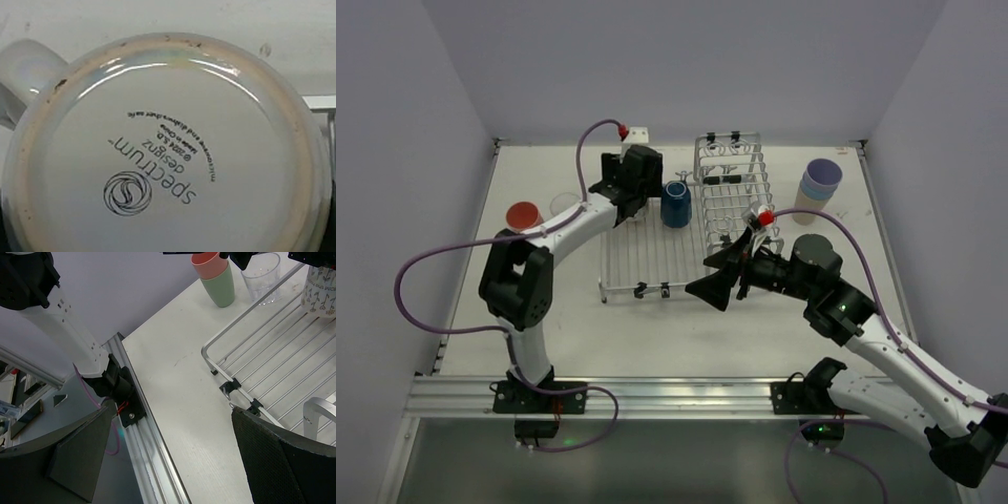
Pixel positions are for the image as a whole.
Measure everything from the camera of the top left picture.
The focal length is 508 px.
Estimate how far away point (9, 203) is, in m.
0.125
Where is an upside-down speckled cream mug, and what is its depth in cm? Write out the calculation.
Position in the image: (160, 181)
Endpoints: (2, 200), (330, 181)
Size in pixels = sqrt((330 - 2)**2 + (200 - 181)**2) = 329 px
Actual size ~ 8.2 cm
Distance from the camera = focal length * actual size / size in pixels = 508 * 8.2 / 329 = 12.7 cm
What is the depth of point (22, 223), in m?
0.122
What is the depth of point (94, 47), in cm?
31.4
